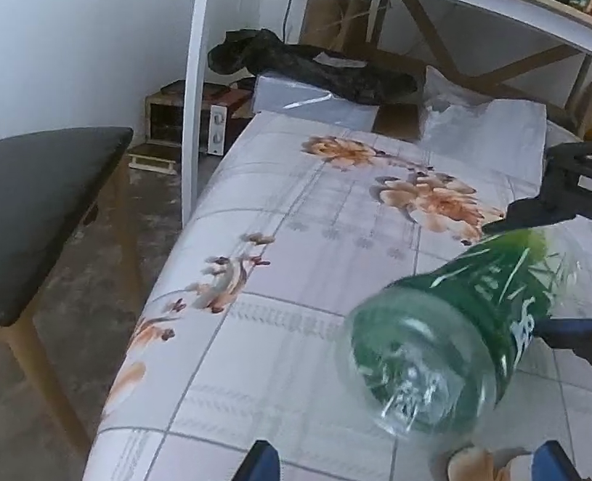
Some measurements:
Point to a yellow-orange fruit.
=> Can't see any yellow-orange fruit
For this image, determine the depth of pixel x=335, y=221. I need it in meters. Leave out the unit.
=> 0.338
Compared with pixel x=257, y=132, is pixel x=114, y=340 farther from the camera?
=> Yes
